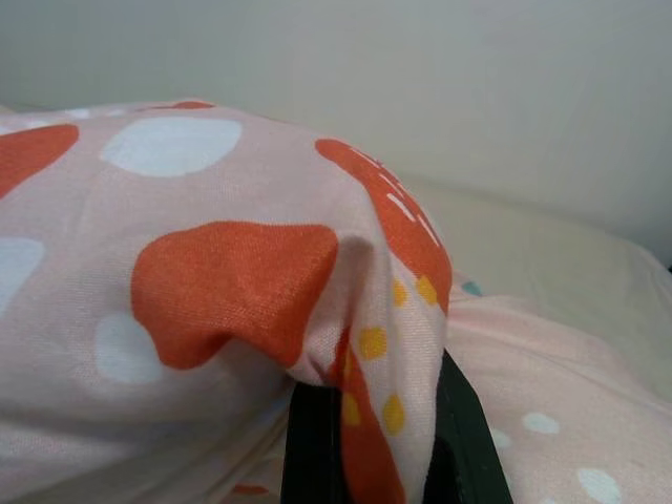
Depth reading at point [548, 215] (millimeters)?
around 909 mm

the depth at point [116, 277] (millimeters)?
around 65 mm

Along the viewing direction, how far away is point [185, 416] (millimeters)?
around 72 mm

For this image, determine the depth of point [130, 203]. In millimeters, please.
around 72 mm

